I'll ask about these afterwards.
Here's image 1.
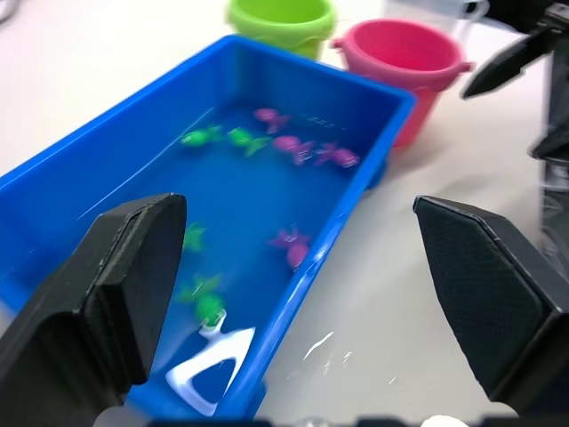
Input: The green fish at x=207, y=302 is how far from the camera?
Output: about 23.9cm
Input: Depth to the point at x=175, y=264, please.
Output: about 8.9cm
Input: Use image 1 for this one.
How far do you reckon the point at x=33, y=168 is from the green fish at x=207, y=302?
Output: about 13.9cm
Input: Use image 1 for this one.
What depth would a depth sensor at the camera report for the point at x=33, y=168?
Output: about 21.8cm
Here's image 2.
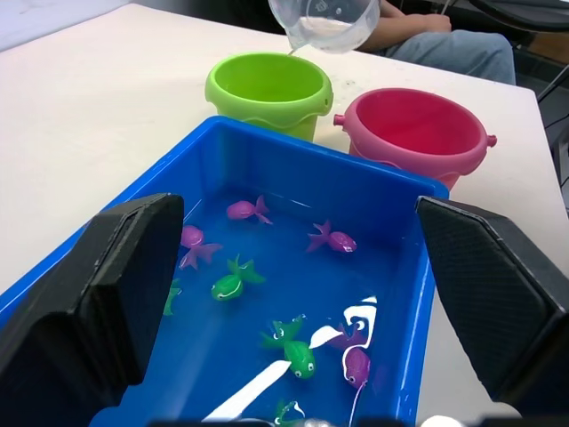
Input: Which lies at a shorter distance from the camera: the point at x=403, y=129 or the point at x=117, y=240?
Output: the point at x=117, y=240
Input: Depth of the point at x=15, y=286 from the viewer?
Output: about 17.3cm
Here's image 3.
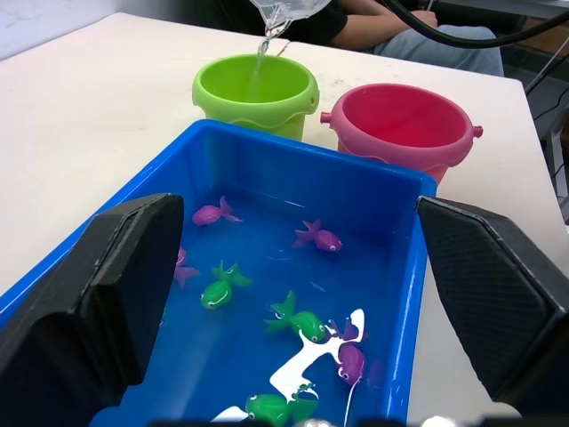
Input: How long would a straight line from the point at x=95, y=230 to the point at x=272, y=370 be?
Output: about 18.0cm
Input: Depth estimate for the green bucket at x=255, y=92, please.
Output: about 38.2cm
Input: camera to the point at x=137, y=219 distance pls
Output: about 7.1cm
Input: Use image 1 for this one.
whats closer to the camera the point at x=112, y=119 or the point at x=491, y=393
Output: the point at x=491, y=393
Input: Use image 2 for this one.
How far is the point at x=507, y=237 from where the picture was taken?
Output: about 6.8cm
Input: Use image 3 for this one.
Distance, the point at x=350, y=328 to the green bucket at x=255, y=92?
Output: about 26.4cm
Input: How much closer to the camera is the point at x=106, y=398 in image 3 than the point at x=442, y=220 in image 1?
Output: 2.0cm
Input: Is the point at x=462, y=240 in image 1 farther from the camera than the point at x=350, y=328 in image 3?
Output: no
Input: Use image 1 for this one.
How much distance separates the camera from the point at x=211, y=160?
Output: about 32.5cm
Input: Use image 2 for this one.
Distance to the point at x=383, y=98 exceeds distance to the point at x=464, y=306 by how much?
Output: about 26.3cm
